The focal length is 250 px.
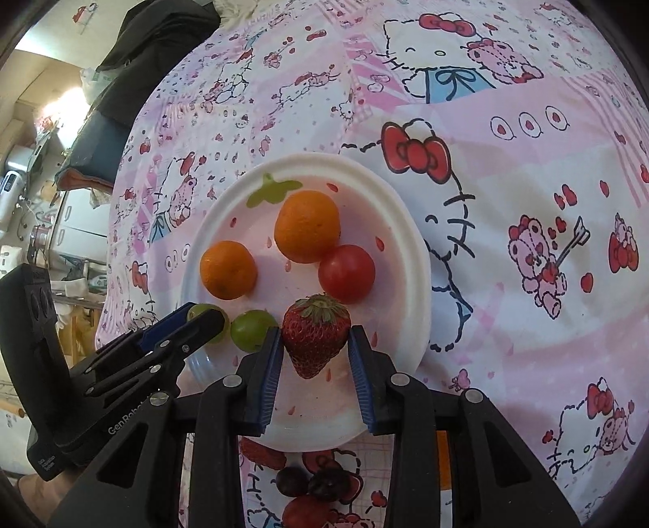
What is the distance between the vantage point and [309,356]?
0.366 ft

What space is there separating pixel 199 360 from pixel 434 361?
0.570ft

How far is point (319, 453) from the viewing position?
0.134m

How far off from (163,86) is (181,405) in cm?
55.9

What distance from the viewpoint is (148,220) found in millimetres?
278

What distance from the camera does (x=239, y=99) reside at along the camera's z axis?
245mm

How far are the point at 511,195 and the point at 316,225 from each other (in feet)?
0.352

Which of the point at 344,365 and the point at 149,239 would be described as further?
the point at 149,239

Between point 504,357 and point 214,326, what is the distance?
0.570 ft

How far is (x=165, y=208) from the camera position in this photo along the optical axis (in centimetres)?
25.3

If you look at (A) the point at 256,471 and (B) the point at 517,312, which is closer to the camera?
(B) the point at 517,312

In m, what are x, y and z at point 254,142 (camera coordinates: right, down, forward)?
(-0.055, -0.116, 0.202)

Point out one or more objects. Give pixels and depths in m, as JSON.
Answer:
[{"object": "strawberry", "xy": [315, 333], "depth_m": 0.107}]

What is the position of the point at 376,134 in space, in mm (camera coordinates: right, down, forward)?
(38, -83, 135)

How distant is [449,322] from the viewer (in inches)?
4.30

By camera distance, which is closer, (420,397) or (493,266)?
(420,397)

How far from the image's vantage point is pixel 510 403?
0.079 metres

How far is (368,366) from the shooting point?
8.4 centimetres
